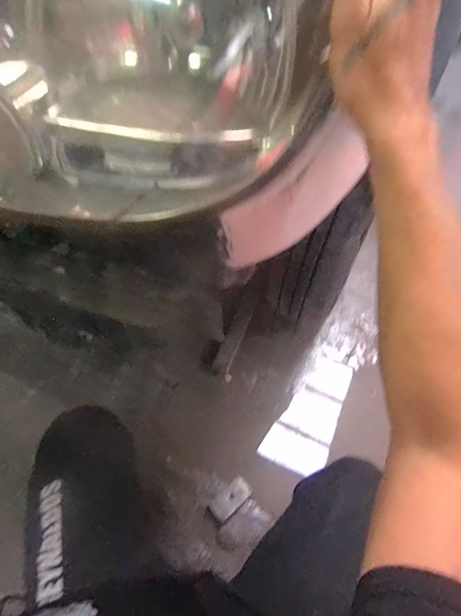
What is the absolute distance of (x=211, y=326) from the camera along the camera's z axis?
3.276 ft

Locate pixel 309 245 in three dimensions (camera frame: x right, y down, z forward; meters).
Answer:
(0.206, -0.163, 0.928)

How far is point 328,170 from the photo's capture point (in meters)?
0.338

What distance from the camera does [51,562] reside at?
0.516 meters

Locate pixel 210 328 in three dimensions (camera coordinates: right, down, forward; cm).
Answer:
(-5.7, 5.9, 99.8)

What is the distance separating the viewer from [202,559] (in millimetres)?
758

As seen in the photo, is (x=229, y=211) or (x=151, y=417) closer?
(x=229, y=211)

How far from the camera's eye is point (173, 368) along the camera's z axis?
98.1 centimetres

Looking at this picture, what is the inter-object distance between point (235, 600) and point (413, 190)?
0.611 m

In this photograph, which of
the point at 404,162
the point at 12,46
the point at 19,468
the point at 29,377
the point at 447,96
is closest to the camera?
the point at 404,162

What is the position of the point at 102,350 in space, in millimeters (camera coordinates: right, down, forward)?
(-359, 118, 999)

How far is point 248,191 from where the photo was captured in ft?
1.013

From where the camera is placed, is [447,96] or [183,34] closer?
[183,34]

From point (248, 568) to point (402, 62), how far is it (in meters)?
0.685

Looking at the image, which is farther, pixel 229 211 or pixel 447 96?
pixel 447 96

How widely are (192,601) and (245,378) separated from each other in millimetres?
504

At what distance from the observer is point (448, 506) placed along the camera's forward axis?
0.229 metres

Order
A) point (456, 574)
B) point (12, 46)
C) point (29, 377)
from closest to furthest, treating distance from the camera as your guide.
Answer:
point (456, 574) → point (12, 46) → point (29, 377)

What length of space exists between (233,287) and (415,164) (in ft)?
2.483

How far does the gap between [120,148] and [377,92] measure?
0.740 feet

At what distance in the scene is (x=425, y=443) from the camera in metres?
0.258

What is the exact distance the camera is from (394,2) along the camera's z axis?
0.703 feet

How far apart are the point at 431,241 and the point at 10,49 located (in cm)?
36.1
